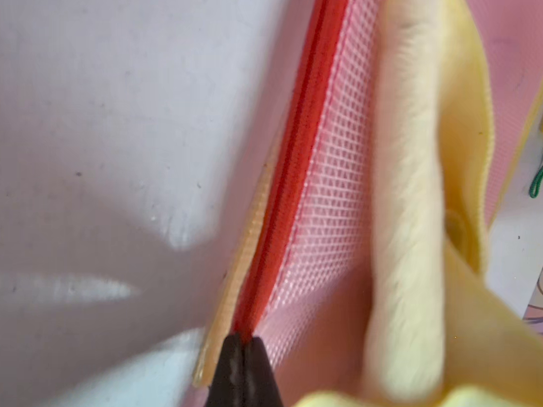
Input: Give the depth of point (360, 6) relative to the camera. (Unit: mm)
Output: 84 mm
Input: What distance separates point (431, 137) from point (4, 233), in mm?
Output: 107 mm
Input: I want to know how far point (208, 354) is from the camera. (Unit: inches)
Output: 4.3 in
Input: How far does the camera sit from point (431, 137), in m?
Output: 0.099 m
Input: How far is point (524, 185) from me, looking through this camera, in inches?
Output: 13.3 in
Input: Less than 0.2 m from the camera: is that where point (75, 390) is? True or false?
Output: true
